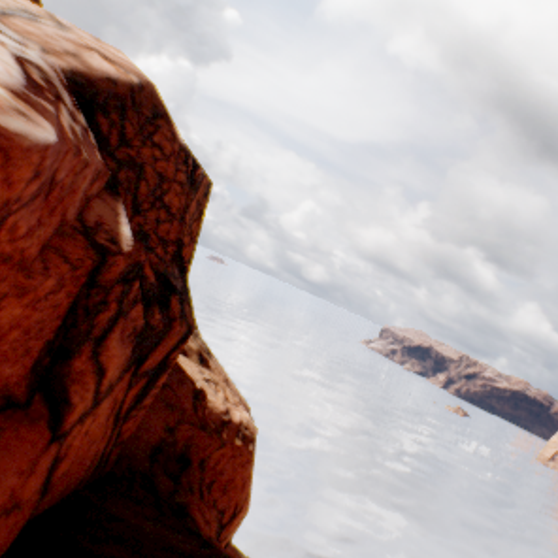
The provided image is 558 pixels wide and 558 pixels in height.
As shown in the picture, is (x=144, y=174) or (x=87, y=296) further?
(x=144, y=174)

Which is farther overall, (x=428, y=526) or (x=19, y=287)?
(x=428, y=526)

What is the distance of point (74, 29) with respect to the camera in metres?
14.0

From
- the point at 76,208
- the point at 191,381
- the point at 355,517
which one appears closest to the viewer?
the point at 76,208

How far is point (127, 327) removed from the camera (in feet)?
34.9

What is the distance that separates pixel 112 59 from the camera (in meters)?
13.0

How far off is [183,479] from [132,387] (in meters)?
6.30

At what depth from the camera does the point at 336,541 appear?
54990 mm

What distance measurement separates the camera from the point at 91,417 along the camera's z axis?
1025 cm

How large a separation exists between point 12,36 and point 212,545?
11.0m

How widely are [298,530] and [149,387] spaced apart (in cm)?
4549

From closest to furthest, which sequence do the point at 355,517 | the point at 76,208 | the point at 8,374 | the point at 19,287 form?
the point at 19,287 → the point at 8,374 → the point at 76,208 → the point at 355,517

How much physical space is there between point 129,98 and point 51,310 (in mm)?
5407

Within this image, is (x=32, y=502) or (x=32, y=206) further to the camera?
(x=32, y=502)

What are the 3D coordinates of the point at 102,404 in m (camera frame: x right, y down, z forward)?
(-2.84, 2.05, 10.57)

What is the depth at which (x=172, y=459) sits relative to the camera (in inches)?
691

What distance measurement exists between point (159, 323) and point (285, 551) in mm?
43359

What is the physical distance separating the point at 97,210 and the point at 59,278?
1950 mm

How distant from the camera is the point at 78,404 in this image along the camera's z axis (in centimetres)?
956

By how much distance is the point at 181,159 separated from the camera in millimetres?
13503

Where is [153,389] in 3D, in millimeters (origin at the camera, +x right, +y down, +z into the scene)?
(-2658, 2386, 13847)

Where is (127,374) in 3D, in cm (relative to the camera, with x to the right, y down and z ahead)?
(-267, 169, 1147)

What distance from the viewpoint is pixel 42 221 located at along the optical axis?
7687 mm
